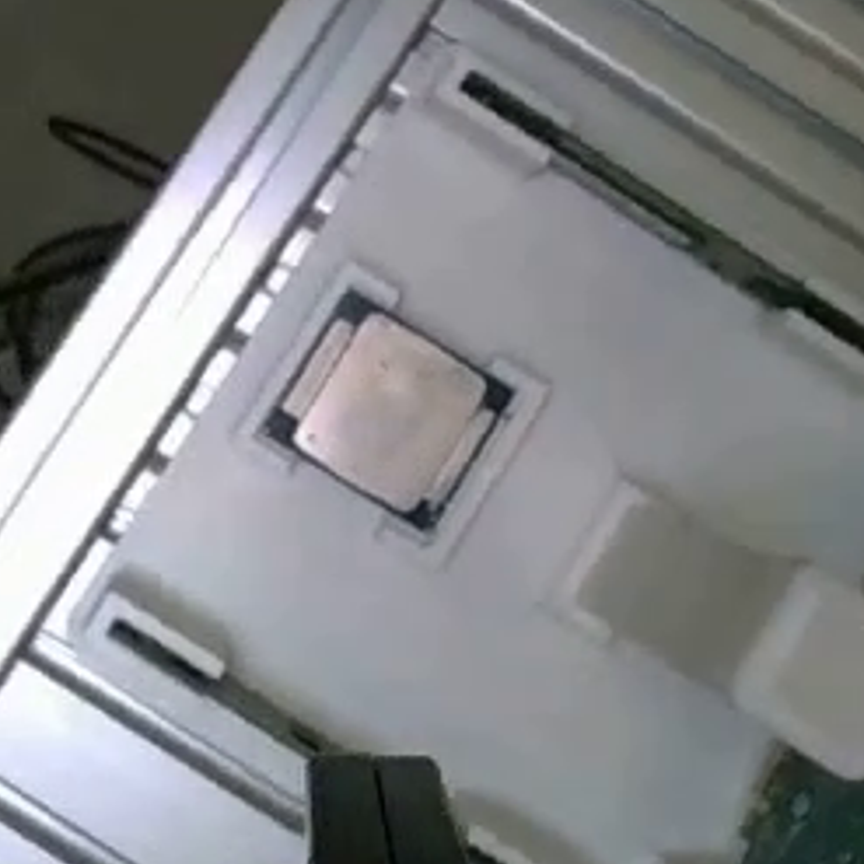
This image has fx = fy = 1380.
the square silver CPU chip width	50 mm
